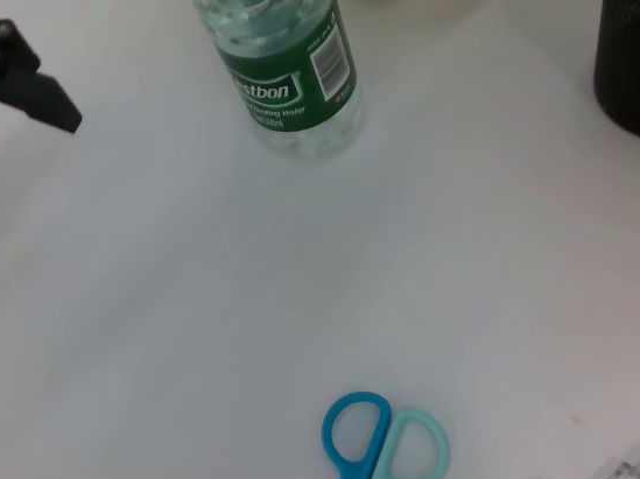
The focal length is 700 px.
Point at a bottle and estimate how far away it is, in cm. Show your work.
Location: (283, 49)
Opposite edges: (235, 83), (348, 52)
Size in the image = √((348 - 235)² + (83 - 52)²) = 117 px
Actual size ≈ 5.5 cm
Depth = focal length × actual size / size in the image = 700 × 5.5 / 117 = 32.9 cm
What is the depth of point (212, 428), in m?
0.324
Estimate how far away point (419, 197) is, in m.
0.346
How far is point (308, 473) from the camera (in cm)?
30.2
